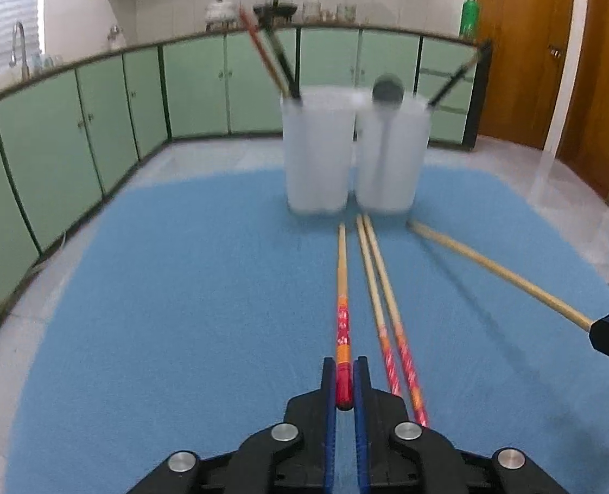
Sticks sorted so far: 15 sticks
Roughly how far is the spot at column 357, row 316 from the blue table at column 154, row 318 in the actual scene? [m] Number only.
=> 0.160
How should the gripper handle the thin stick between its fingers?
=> Close gently and evenly on it so that it doesn't roll away or snap.
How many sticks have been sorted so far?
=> So far, 15 sticks have been sorted.
The blue table at column 154, row 318 and the spot at column 114, row 437: which one is nearer to the camera?
=> spot at column 114, row 437
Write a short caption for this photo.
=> Gripper reaching for a stick in a kitchen
Need to know the nearer one: the spot at column 221, row 44 or the spot at column 373, row 414.
=> spot at column 373, row 414
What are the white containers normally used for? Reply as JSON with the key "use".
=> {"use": "holding things, such as drinks or upright utensils"}
